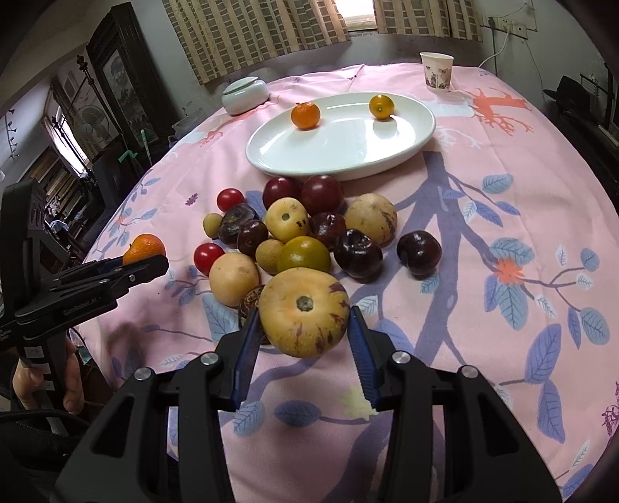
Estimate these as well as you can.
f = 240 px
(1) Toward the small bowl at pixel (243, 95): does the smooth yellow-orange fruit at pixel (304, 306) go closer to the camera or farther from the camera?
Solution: Farther
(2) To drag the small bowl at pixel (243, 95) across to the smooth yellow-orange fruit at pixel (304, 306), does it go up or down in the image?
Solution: Down
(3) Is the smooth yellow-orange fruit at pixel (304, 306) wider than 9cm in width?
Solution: No
